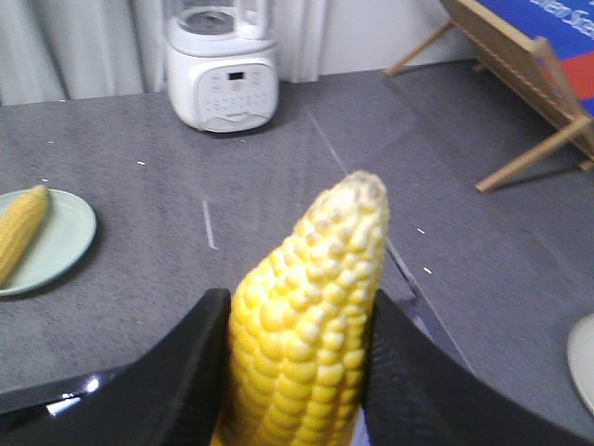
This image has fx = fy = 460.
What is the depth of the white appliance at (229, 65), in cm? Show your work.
Physical span ≈ 19.7 cm
Edges: (167, 67), (276, 64)
Span in pixels = √((276 - 167)² + (67 - 64)²) = 109 px
Depth = focal length · physical span / span in pixels = 460 · 19.7 / 109 = 83.1 cm
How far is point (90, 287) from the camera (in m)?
0.62
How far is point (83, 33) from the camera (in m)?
0.89
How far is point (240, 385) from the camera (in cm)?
10.5
